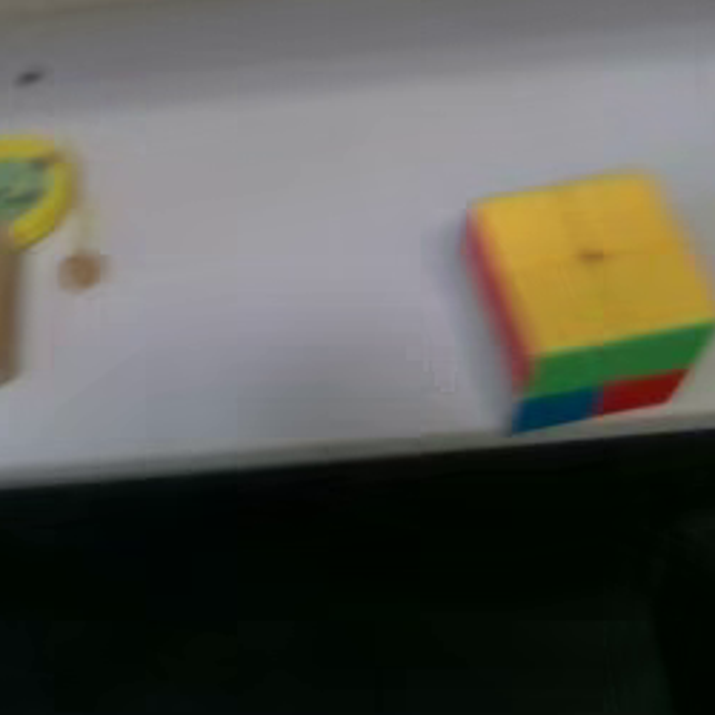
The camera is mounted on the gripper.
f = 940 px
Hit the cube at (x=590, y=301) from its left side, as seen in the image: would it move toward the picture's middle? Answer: No
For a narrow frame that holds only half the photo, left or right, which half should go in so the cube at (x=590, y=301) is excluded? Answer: Left
